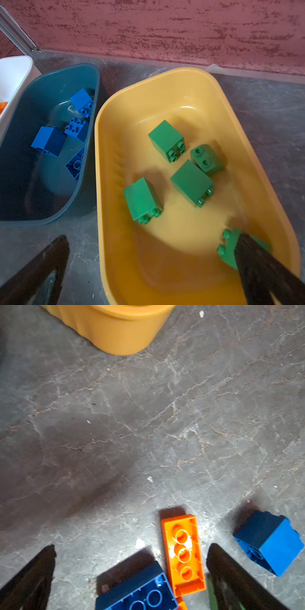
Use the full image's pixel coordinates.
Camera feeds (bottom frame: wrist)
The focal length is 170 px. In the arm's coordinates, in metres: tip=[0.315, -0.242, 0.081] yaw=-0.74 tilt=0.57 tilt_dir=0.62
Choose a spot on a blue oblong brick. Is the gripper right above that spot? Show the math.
Blue oblong brick: pixel (140, 592)
Where the gripper would land: (119, 520)
Error right in the picture ~ 0.018 m
Error up in the picture ~ -0.055 m
Picture right, in the arm's axes = (cos(yaw), sin(yaw)) = (cos(-0.74), sin(-0.74)) = (0.738, -0.674)
Picture up, in the arm's axes = (-sin(yaw), cos(yaw)) = (0.674, 0.738)
Move = error right * picture right + error up * picture up = 0.018 * (0.738, -0.674) + (-0.055) * (0.674, 0.738) = (-0.024, -0.053) m
New position = tip + move = (0.315, -0.242) + (-0.024, -0.053) = (0.291, -0.295) m
Distance to move = sqrt((-0.024)**2 + (-0.053)**2) = 0.058 m
Lined up (within 0.02 m)? 0.058 >= 0.02, so no
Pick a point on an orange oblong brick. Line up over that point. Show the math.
Orange oblong brick: pixel (183, 556)
Where the gripper would land: (119, 520)
Error right in the picture ~ 0.062 m
Error up in the picture ~ -0.033 m
Picture right, in the arm's axes = (cos(yaw), sin(yaw)) = (cos(-0.74), sin(-0.74)) = (0.738, -0.674)
Picture up, in the arm's axes = (-sin(yaw), cos(yaw)) = (0.674, 0.738)
Move = error right * picture right + error up * picture up = 0.062 * (0.738, -0.674) + (-0.033) * (0.674, 0.738) = (0.024, -0.066) m
New position = tip + move = (0.315, -0.242) + (0.024, -0.066) = (0.339, -0.308) m
Distance to move = sqrt(0.024**2 + (-0.066)**2) = 0.070 m
Lined up already (within 0.02 m)? 0.070 >= 0.02, so no
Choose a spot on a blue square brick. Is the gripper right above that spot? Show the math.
Blue square brick: pixel (269, 543)
Where the gripper would land: (119, 520)
Error right in the picture ~ 0.133 m
Error up in the picture ~ -0.017 m
Picture right, in the arm's axes = (cos(yaw), sin(yaw)) = (cos(-0.74), sin(-0.74)) = (0.738, -0.674)
Picture up, in the arm's axes = (-sin(yaw), cos(yaw)) = (0.674, 0.738)
Move = error right * picture right + error up * picture up = 0.133 * (0.738, -0.674) + (-0.017) * (0.674, 0.738) = (0.087, -0.102) m
New position = tip + move = (0.315, -0.242) + (0.087, -0.102) = (0.402, -0.344) m
Distance to move = sqrt(0.087**2 + (-0.102)**2) = 0.134 m
Lined up (within 0.02 m)? 0.134 >= 0.02, so no
